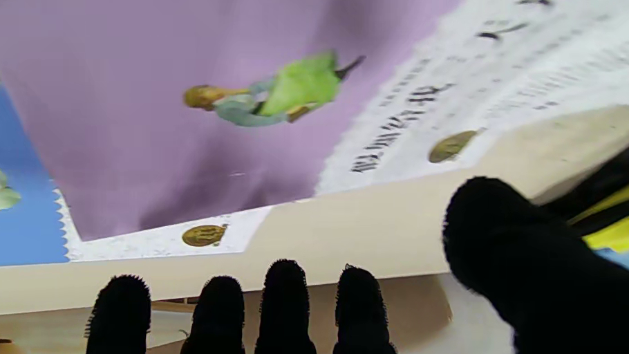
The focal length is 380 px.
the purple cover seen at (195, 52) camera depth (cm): 12
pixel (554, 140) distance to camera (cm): 24
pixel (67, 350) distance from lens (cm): 39
